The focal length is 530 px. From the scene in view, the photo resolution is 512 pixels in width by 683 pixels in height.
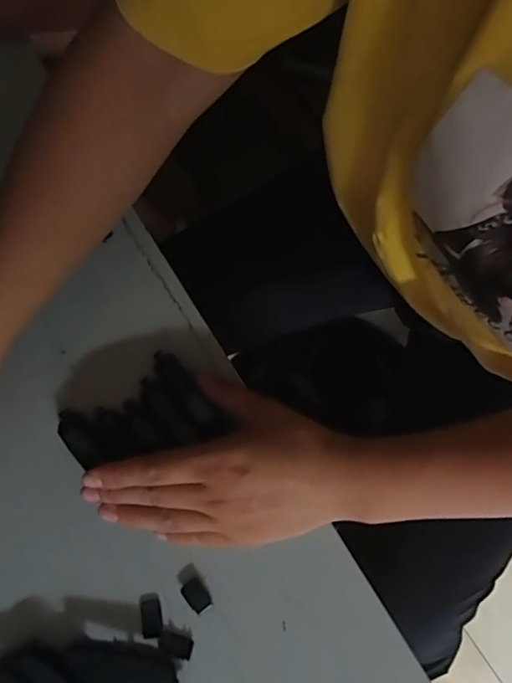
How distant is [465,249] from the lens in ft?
0.884

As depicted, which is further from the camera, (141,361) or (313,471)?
(141,361)

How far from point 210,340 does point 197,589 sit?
0.161 meters

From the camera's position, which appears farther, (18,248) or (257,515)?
(257,515)

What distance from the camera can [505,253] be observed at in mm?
259

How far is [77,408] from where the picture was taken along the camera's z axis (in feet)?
1.191

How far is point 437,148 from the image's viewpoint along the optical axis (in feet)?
0.811

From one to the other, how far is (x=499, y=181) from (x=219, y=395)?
0.669 ft

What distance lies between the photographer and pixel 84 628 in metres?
0.336

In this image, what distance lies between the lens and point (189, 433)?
1.155ft

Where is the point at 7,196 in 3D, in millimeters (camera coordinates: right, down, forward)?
(-130, -76, 280)

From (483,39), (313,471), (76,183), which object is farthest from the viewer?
(313,471)

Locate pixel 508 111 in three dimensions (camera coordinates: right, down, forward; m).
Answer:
(0.105, -0.095, 0.222)

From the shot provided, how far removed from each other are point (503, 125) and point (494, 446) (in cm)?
17.2

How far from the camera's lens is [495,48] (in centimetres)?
20.6

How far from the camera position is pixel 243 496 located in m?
0.311

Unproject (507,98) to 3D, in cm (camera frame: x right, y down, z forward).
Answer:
(10.2, -9.9, 21.8)

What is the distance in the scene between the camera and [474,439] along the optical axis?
12.21 inches

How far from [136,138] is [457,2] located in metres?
0.165

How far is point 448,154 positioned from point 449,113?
19mm

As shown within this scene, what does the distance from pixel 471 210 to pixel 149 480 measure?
0.224 metres

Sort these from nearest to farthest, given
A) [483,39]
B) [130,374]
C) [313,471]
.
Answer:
[483,39] < [313,471] < [130,374]

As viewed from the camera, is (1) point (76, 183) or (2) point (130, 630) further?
(2) point (130, 630)
